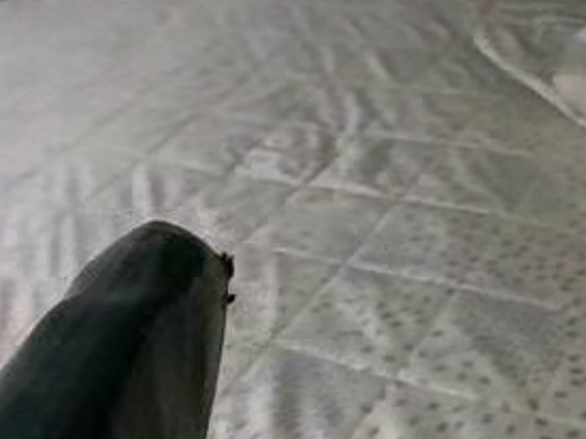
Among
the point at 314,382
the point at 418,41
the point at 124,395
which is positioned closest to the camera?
the point at 124,395

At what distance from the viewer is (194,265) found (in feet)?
0.311

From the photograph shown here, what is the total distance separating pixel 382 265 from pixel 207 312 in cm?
59.8

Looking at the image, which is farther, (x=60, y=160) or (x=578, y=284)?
(x=60, y=160)

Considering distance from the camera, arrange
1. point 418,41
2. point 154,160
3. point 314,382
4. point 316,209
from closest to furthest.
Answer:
point 314,382 < point 316,209 < point 154,160 < point 418,41

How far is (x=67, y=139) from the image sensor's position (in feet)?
3.181

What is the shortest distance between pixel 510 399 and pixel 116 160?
0.510 meters

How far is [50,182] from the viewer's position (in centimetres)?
90.4

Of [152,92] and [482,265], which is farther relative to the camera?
[152,92]

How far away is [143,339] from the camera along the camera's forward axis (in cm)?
7.8

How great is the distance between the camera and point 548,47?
927 millimetres

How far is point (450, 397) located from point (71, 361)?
1.693ft

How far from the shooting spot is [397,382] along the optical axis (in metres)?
0.585

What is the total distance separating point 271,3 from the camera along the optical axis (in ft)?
3.866

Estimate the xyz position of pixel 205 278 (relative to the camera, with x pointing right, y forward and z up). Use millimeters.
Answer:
(-9, 97, -6)

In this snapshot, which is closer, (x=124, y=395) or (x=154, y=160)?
(x=124, y=395)

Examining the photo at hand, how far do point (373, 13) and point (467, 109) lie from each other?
279mm

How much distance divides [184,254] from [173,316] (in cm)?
1.1

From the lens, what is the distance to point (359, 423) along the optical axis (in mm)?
565

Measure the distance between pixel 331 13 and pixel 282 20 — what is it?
0.210 feet

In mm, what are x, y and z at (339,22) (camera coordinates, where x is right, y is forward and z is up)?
(61, 1085, 245)

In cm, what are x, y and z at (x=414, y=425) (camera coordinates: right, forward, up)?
(7.9, 55.2, -13.2)

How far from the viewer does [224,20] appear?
45.69 inches
